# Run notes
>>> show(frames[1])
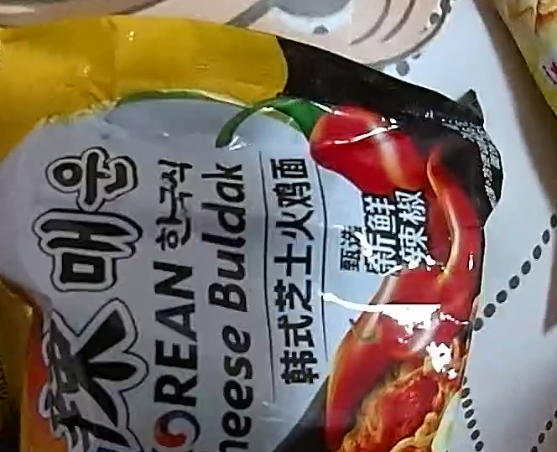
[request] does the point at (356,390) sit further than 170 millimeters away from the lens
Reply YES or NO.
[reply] NO
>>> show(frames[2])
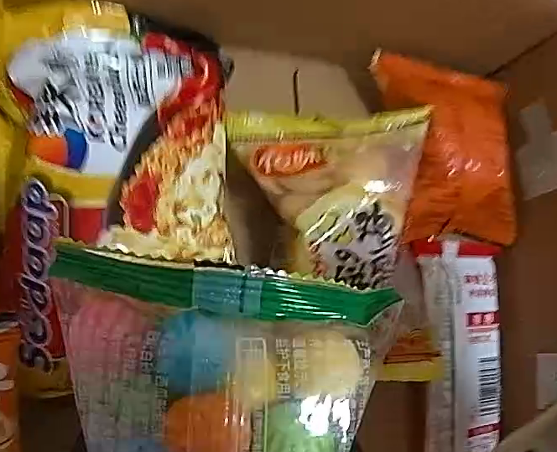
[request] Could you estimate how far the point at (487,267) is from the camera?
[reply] 265 millimeters
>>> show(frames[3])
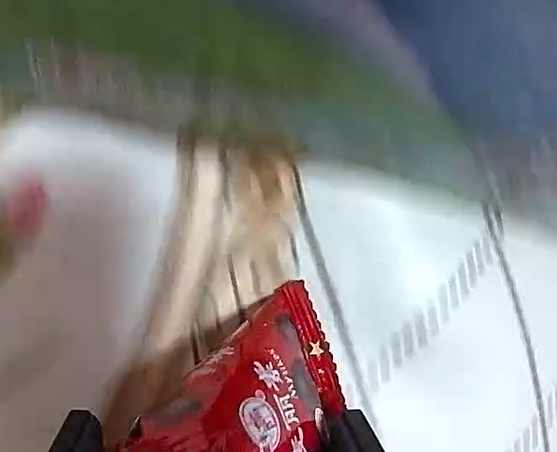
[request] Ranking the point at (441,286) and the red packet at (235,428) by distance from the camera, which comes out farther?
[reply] The point at (441,286)
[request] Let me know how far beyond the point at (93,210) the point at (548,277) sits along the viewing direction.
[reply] 33 millimeters
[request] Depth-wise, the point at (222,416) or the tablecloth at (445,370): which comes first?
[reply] The point at (222,416)
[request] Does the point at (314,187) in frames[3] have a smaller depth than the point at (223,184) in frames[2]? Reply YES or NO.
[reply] YES
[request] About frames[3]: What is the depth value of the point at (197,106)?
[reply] 114 millimeters
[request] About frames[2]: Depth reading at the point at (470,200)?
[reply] 239 millimeters
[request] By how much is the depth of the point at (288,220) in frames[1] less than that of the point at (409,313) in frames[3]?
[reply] 71 millimeters
